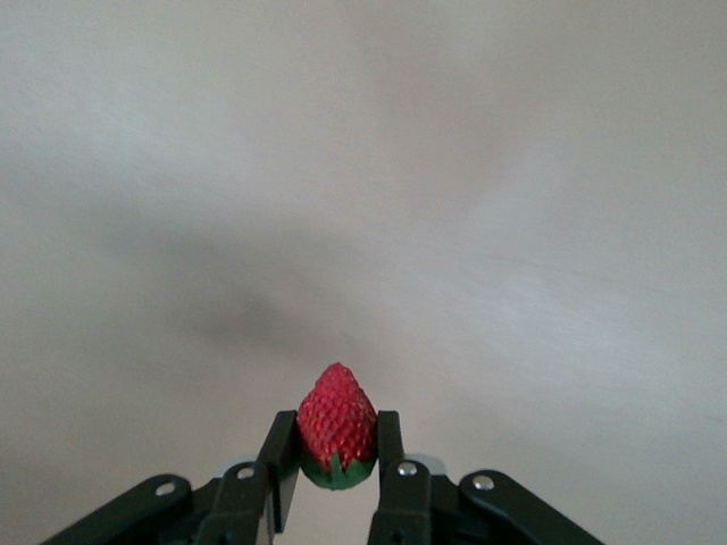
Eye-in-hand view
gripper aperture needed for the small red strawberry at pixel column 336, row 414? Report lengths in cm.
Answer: 2.5 centimetres
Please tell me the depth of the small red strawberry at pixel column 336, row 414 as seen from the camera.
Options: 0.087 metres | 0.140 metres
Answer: 0.140 metres
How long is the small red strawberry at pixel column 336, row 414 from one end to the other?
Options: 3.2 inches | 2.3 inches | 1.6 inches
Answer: 1.6 inches
